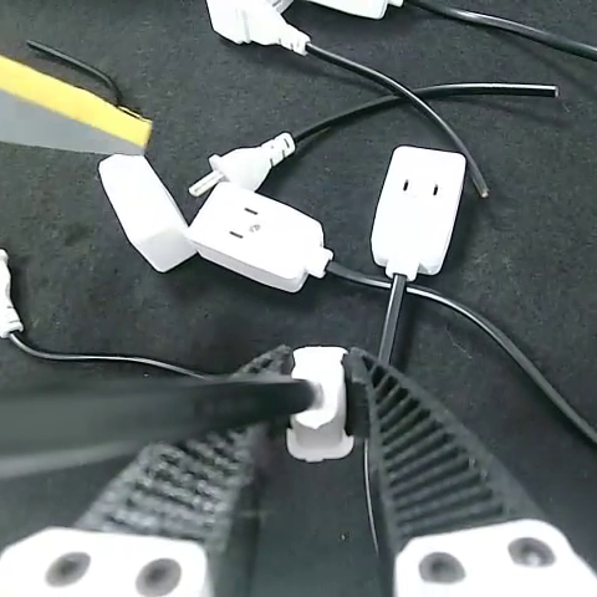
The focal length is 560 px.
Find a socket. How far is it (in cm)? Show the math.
Pixel: (419, 209)
Edge pixels: (377, 205), (454, 222)
Apparent size = sqrt((454 - 377)^2 + (222 - 205)^2) = 79 px
Physical size: about 3.1 cm
Depth = focal length * physical size / apparent size = 560 * 3.1 / 79 = 22.0 cm
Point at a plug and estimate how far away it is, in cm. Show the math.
Pixel: (321, 417)
Edge pixels: (312, 348), (321, 460)
Apparent size = sqrt((321 - 312)^2 + (460 - 348)^2) = 112 px
Physical size: about 2.6 cm
Depth = focal length * physical size / apparent size = 560 * 2.6 / 112 = 13.0 cm
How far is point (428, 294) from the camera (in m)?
0.21
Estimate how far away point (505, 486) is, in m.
0.09
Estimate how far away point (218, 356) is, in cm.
22.1
